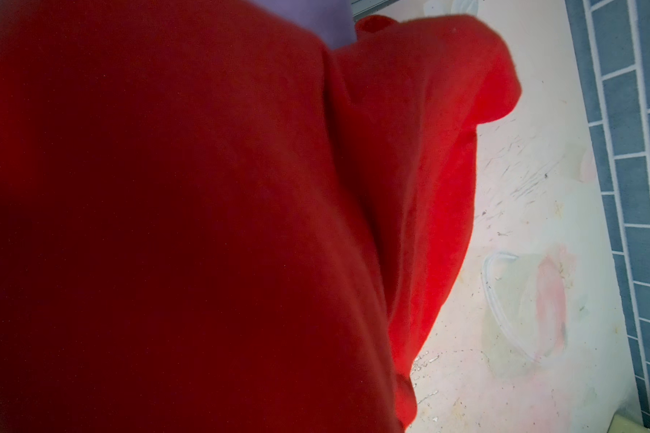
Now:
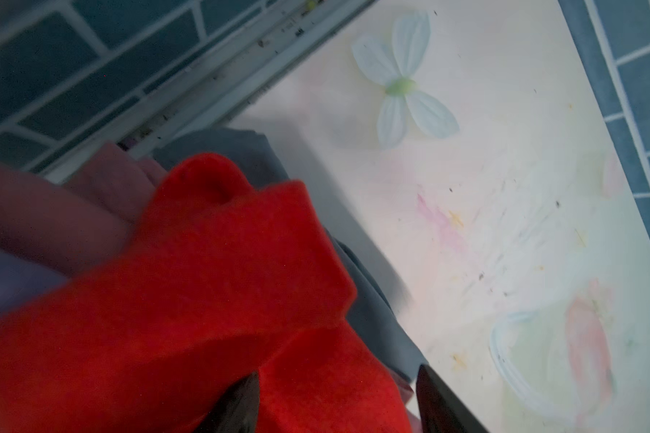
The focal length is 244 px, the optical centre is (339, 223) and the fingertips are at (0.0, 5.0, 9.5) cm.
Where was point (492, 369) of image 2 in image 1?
[480, 290]
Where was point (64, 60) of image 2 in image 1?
out of view
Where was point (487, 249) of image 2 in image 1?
[491, 193]
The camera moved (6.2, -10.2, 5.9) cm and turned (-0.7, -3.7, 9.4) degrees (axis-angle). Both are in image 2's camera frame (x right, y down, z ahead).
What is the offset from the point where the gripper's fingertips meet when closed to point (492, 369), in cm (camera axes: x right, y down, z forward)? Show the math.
Same point in image 1: (480, 290)
Lens distortion: small
Corrected for the turn = (480, 290) rotated by (0.7, 3.7, -9.4) degrees = (511, 263)
Shift in y = 263 - 369 = -106 px
Pixels from centre = 263 - 223 = 40 px
Depth = (focal length × move down - pixels from centre × move ahead) / shift = (244 × (-10.2) - 40 × 5.9) / (-106) = (-2488.8 - 236) / (-106) = -2724.8 / (-106) = 25.7 cm
Right of the camera ≈ 16.2 cm
Down from the camera ≈ 14.4 cm
Offset = (right, down, depth) - fingertips = (16.2, 14.4, 25.7) - (0.0, 5.0, 9.5) = (16.2, 9.4, 16.2) cm
Would the fingertips close on that exact spot? no
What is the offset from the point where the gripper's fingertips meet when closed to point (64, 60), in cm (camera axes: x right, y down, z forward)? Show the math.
Same point in image 1: out of view, so can't triangulate
Depth ≈ 13.2 cm
Right of the camera ≈ -14.9 cm
Down from the camera ≈ -8.3 cm
Offset = (right, down, depth) - fingertips = (-14.9, -8.3, 13.2) - (0.0, 5.0, 9.5) = (-14.9, -13.3, 3.7) cm
Would the fingertips close on that exact spot? no
